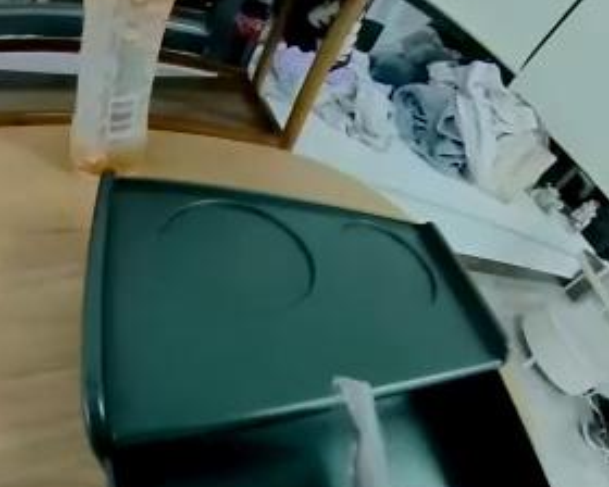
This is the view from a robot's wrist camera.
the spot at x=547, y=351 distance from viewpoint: 41.4 in
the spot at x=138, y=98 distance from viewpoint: 10.5 in
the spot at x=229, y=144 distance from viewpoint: 16.3 in
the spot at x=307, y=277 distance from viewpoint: 7.2 in
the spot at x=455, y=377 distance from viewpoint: 6.7 in
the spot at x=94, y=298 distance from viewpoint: 4.8 in
